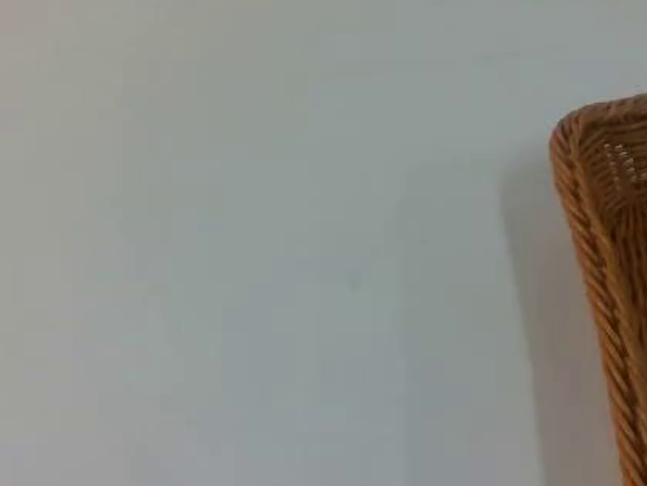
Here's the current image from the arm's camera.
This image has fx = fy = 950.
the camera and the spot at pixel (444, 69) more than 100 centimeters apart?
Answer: no
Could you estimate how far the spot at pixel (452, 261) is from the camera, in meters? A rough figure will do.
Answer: ~0.53 meters
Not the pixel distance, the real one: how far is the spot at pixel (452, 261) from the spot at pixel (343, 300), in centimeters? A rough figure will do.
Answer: ~7 centimeters
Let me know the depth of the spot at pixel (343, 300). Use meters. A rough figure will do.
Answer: ~0.52 meters
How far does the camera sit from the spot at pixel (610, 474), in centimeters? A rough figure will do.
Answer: ~44 centimeters
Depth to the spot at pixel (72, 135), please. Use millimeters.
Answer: ~618 millimeters
